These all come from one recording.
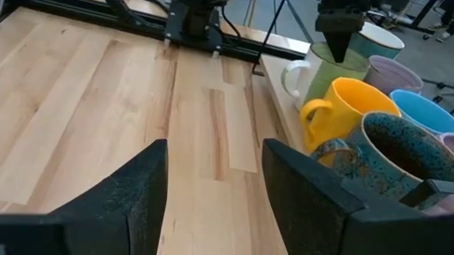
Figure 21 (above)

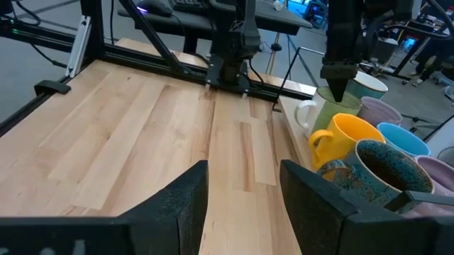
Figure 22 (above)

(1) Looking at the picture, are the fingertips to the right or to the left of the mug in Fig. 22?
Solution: left
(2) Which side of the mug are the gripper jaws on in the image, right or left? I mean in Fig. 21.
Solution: left
